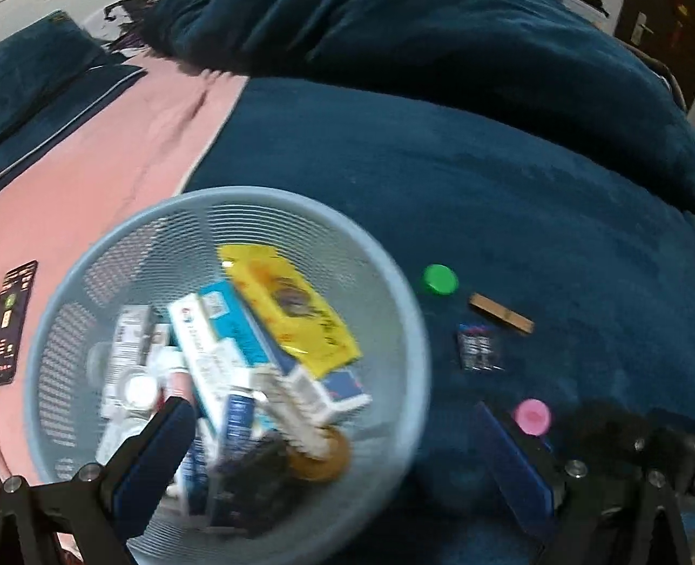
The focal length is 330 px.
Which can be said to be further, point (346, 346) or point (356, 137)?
point (356, 137)

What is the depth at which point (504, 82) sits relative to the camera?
1.440 ft

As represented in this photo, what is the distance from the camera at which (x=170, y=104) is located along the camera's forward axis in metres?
0.51

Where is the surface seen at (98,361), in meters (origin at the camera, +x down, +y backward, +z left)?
(0.054, -0.189, 0.183)

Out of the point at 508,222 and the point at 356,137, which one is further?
the point at 356,137

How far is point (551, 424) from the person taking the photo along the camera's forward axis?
0.690ft

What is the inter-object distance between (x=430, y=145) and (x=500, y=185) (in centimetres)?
11.3

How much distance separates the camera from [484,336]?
256 mm

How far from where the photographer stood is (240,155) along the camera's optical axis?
0.40 m

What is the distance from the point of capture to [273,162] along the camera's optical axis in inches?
15.38

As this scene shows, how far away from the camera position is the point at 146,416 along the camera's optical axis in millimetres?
175

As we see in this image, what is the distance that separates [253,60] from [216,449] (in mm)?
686

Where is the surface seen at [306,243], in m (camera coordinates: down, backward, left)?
(-0.029, -0.243, 0.030)

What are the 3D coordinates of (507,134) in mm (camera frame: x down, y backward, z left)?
(-257, -482, -273)

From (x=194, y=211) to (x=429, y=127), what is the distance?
382 millimetres

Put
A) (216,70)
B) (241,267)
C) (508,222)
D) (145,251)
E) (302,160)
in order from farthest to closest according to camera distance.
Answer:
(216,70), (302,160), (508,222), (145,251), (241,267)

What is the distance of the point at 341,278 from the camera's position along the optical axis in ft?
0.77

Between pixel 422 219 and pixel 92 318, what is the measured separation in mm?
321

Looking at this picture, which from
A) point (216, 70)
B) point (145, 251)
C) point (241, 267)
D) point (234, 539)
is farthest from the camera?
point (216, 70)

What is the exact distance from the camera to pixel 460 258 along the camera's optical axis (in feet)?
1.01

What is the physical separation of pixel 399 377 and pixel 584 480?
0.12 metres

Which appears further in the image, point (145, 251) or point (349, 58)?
point (349, 58)

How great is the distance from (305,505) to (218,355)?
113 mm
